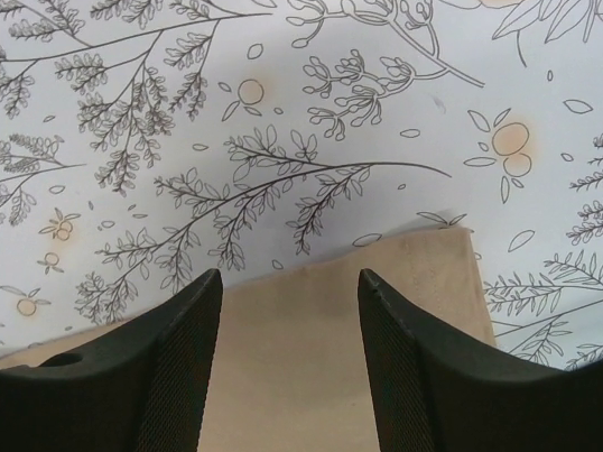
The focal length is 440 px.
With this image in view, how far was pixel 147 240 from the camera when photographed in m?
0.175

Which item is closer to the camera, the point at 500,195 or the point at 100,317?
the point at 500,195

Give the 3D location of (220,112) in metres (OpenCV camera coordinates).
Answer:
(-0.029, -0.041, 0.159)

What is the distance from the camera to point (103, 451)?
61 millimetres

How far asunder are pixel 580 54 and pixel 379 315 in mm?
115

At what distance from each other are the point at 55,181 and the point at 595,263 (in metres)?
0.211

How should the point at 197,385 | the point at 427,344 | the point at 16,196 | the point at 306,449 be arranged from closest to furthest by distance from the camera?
the point at 427,344, the point at 197,385, the point at 16,196, the point at 306,449

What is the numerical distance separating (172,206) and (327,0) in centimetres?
9.3

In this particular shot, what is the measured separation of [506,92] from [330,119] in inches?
2.41

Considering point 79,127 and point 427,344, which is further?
point 79,127

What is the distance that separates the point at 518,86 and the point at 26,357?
0.753ft

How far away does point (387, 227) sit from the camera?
0.169 m

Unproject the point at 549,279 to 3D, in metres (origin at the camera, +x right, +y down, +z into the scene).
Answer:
(0.097, 0.021, 0.172)

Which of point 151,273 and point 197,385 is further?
point 151,273

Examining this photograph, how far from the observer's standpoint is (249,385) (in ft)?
0.631

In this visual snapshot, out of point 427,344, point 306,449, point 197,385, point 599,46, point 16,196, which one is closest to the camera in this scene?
point 427,344

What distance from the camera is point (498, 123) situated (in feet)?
0.510

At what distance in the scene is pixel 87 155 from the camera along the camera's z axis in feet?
0.543

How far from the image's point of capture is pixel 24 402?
0.147 ft

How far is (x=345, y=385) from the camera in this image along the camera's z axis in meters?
0.190

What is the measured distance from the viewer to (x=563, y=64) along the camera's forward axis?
14.9cm

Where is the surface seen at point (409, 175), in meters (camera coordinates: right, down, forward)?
(0.040, -0.019, 0.162)

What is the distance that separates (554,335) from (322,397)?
9.9 cm
